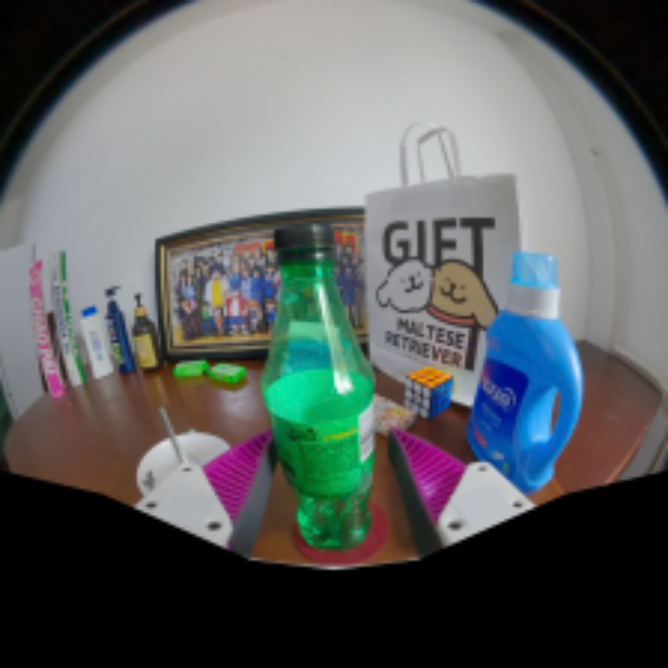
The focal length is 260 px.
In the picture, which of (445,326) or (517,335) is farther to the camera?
(445,326)

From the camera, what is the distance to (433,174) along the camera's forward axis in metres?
0.595

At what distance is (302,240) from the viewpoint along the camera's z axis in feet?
0.359

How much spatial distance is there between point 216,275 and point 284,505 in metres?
0.565

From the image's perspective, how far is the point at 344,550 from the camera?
16.5 centimetres

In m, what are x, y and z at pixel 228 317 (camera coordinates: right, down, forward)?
(-0.269, -0.039, 0.622)

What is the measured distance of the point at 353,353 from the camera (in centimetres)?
12.6

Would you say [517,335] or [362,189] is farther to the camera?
[362,189]

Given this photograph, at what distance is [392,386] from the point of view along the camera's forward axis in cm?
46.5

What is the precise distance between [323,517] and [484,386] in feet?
0.704

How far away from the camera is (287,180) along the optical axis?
23.69 inches

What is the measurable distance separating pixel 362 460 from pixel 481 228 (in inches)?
12.53

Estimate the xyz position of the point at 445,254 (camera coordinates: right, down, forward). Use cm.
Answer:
(16.6, -11.6, 35.2)

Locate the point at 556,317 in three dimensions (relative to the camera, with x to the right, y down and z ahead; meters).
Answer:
(0.203, -0.014, 0.172)

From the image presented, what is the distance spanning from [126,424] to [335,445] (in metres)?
0.451

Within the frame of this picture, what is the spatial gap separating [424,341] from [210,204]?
25.79 inches

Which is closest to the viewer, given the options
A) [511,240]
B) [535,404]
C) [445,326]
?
[535,404]

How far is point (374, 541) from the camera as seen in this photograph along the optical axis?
0.176 m

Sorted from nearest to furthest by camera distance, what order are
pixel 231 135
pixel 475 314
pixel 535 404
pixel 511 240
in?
pixel 535 404, pixel 511 240, pixel 475 314, pixel 231 135

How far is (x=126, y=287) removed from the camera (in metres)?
0.657

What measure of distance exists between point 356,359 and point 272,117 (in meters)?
0.780

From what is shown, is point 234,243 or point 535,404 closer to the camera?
point 535,404

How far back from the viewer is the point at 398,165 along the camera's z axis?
1.940 feet
